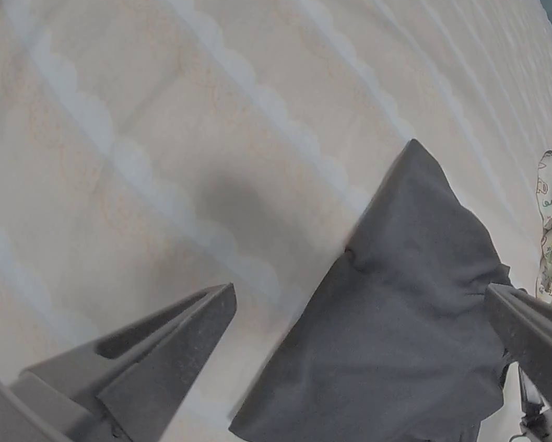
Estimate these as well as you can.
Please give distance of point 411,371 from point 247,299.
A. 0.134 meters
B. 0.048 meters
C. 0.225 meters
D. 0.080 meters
A.
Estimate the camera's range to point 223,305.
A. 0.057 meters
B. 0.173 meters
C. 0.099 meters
C.
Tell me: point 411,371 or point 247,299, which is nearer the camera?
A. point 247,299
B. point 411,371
A.
